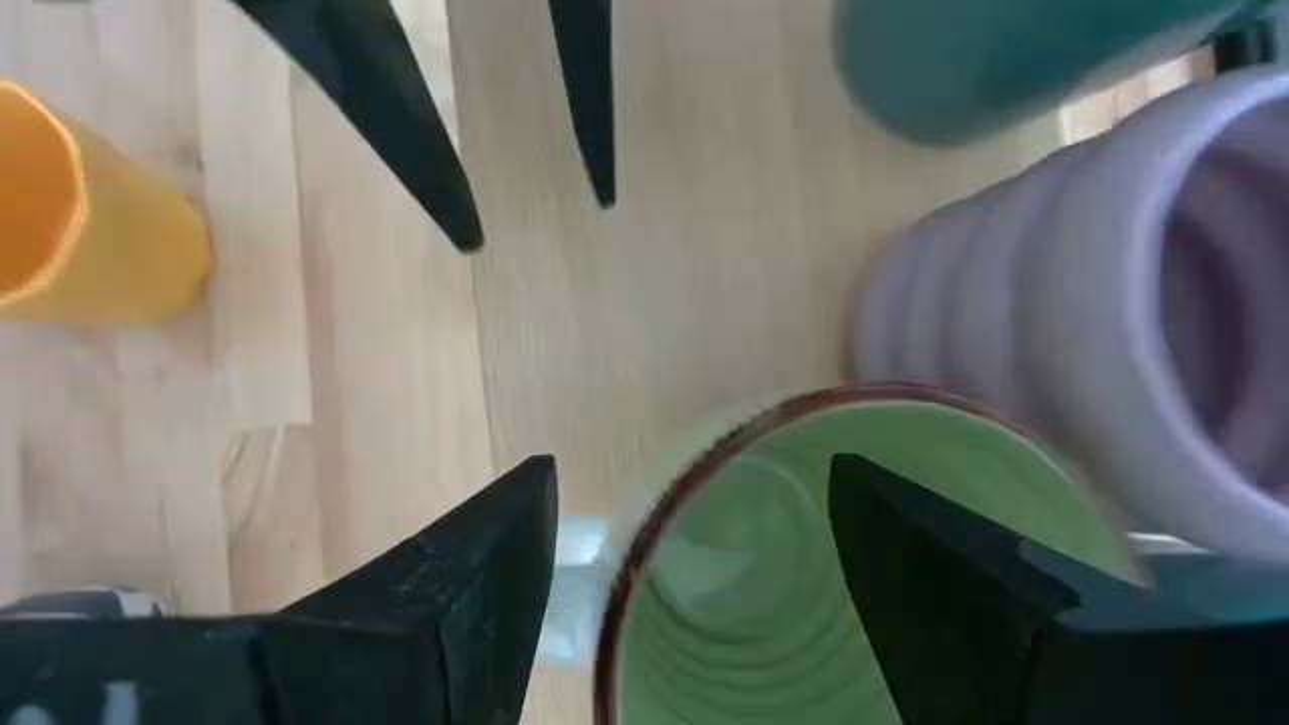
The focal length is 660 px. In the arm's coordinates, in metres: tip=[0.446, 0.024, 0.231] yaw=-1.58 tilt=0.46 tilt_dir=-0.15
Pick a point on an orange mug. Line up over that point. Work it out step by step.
Orange mug: at (105, 244)
Spot straight below the gripper: (653, 457)
Gap right in the image: about -0.205 m
Gap up in the image: about 0.078 m
Image right, in the arm's axes = (cos(yaw), sin(yaw)) = (cos(-1.58), sin(-1.58)) = (-0.009, -1.000)
Image up, in the arm's axes = (-sin(yaw), cos(yaw)) = (1.000, -0.009)
Move = gap right * image right + gap up * image up = -0.205 * (-0.009, -1.000) + 0.078 * (1.000, -0.009) = (0.080, 0.204) m
Target = tip + move = (0.446, 0.024) + (0.080, 0.204) = (0.526, 0.228) m
Length of the move = sqrt(0.080^2 + 0.204^2) = 0.219 m
Lined up before the move (within 0.02 m)? 0.219 >= 0.02, so no
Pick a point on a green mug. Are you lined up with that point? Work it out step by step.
Green mug: at (959, 67)
Spot straight below the gripper: (653, 457)
Gap right in the image: about 0.075 m
Gap up in the image: about 0.102 m
Image right, in the arm's axes = (cos(yaw), sin(yaw)) = (cos(-1.58), sin(-1.58)) = (-0.009, -1.000)
Image up, in the arm's axes = (-sin(yaw), cos(yaw)) = (1.000, -0.009)
Move = gap right * image right + gap up * image up = 0.075 * (-0.009, -1.000) + 0.102 * (1.000, -0.009) = (0.101, -0.076) m
Target = tip + move = (0.446, 0.024) + (0.101, -0.076) = (0.547, -0.052) m
Length of the move = sqrt(0.101^2 + (-0.076)^2) = 0.126 m
Lined up (within 0.02 m)? 0.126 >= 0.02, so no
